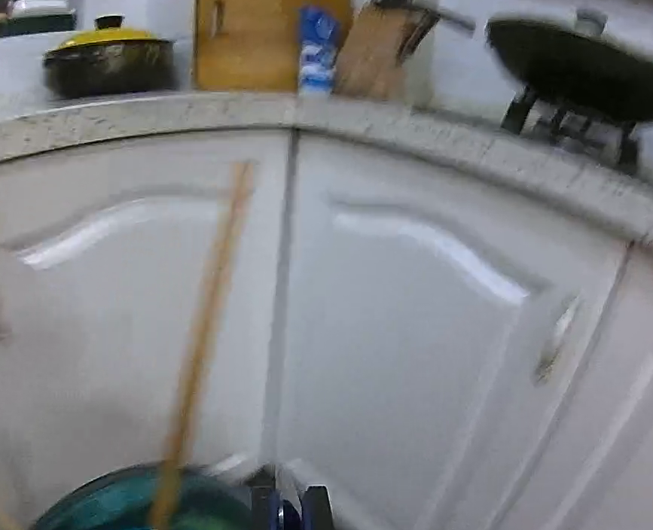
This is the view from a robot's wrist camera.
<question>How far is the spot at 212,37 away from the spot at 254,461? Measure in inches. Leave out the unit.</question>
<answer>33</answer>
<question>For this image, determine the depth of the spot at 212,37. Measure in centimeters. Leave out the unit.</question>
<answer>77</answer>
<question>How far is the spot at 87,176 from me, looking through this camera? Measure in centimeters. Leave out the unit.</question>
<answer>44</answer>
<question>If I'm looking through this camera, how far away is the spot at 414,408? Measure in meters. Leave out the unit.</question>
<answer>0.60</answer>
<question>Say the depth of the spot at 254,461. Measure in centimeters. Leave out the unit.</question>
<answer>87</answer>
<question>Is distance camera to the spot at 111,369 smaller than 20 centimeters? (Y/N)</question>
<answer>N</answer>
